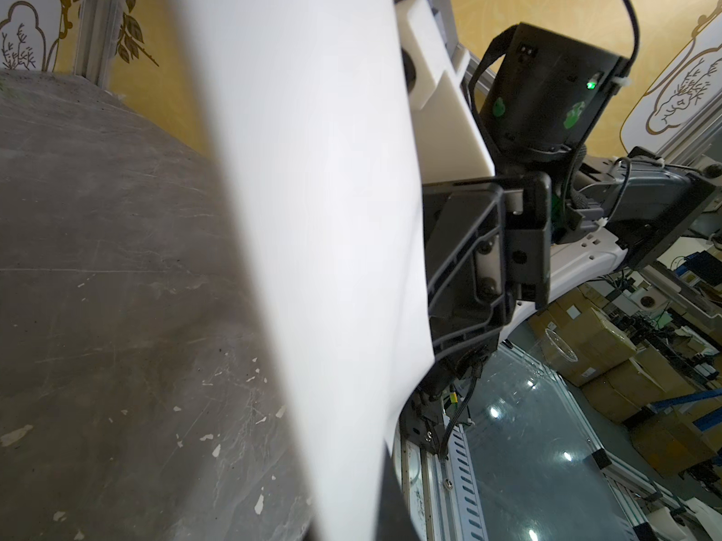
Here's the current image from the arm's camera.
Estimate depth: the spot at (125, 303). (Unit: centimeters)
30.2 centimeters from the camera.
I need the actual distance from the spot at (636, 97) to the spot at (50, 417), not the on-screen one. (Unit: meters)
Straight line: 0.921 meters.
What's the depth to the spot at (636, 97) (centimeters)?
Around 58.0 centimeters.
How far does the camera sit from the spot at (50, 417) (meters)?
About 0.215 meters.
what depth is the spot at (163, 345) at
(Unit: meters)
Maybe 0.295 meters.
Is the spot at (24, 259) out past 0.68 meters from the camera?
No.
